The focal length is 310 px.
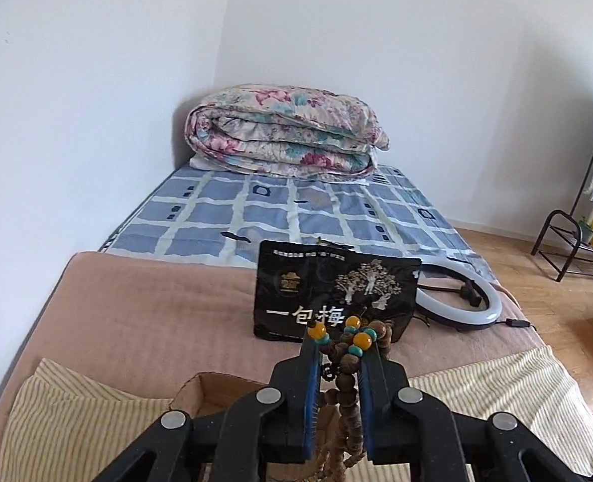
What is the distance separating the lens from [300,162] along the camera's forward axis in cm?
110.4

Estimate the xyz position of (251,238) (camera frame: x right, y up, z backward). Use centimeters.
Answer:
(-10.2, 0.6, -70.3)

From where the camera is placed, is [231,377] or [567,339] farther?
[567,339]

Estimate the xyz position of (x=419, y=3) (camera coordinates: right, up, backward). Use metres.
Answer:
(0.580, 1.257, -1.168)

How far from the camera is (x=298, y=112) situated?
99.6 centimetres

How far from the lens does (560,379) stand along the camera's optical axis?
376 millimetres

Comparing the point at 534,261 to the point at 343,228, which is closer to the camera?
the point at 343,228

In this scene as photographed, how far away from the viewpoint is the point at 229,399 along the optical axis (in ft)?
1.06

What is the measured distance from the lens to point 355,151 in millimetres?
1094

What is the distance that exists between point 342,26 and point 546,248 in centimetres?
202.2

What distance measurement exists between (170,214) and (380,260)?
59.5 centimetres

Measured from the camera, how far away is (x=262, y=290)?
0.41 meters

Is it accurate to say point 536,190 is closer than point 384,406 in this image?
No

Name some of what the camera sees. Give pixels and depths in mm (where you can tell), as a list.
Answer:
- long brown bead necklace (346,383)
- folded floral quilt (285,131): 1058 mm

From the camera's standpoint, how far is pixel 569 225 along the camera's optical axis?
153.7 cm

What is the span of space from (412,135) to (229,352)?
5.015ft

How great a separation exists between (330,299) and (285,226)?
382mm

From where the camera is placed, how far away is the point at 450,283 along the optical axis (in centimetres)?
62.7
